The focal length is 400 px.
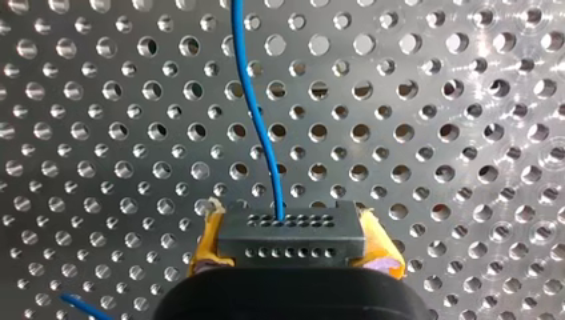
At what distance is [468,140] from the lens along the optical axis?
189 millimetres

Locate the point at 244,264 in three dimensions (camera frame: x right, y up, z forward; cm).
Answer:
(-1.1, -2.7, 11.5)

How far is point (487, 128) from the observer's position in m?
0.192

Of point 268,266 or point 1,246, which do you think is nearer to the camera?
point 268,266

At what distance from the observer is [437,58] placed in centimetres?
18.0

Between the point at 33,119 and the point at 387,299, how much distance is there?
200 mm

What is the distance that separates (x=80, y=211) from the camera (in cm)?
21.7

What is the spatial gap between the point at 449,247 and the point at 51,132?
211mm

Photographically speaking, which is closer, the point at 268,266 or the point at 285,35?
the point at 268,266

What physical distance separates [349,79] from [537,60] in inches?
3.21

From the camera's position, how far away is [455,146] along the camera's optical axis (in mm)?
190

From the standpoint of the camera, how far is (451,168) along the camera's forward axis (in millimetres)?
196

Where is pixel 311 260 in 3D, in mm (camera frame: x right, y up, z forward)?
(8, -25, 113)

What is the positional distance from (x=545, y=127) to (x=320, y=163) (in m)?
0.104

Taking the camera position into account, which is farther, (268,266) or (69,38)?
(69,38)

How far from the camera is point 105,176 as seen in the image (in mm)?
210

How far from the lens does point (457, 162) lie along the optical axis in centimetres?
19.2

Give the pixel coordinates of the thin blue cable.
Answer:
[253,100]
